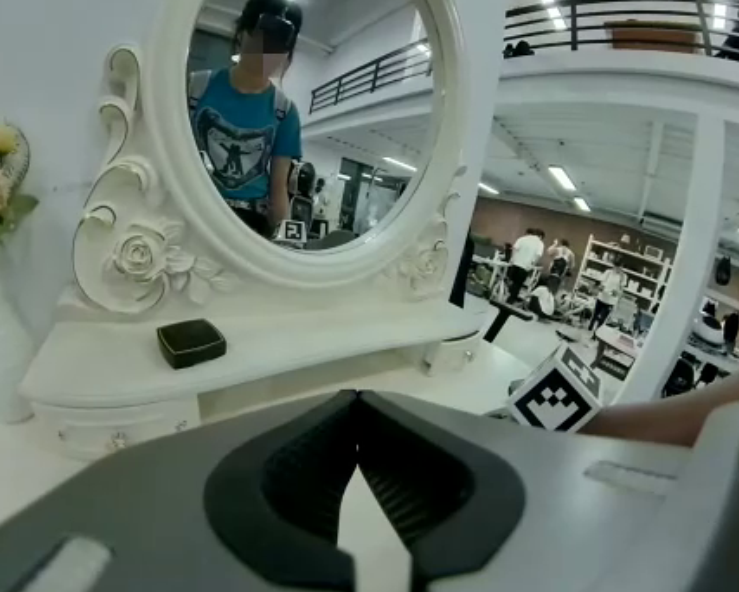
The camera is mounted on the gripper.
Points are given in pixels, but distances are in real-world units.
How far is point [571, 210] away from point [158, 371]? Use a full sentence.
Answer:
From point [571, 210] to point [158, 371] it is 587.0 centimetres.
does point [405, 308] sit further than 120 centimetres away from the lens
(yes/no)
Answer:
no
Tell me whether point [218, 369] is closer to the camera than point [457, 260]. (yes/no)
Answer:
yes
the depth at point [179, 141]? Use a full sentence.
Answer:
Along the camera's viewing axis, point [179, 141] is 21.3 centimetres out.
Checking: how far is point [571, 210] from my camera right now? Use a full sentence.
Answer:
The distance between the lens and point [571, 210] is 413.5 centimetres.
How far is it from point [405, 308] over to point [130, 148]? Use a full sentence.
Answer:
The distance from point [405, 308] to point [130, 148] is 52.3 centimetres.
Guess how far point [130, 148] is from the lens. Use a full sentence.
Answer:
In this image, the depth of point [130, 148] is roughly 19.1 centimetres.
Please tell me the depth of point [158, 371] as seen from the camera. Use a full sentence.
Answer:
Point [158, 371] is at a depth of 21.9 centimetres.
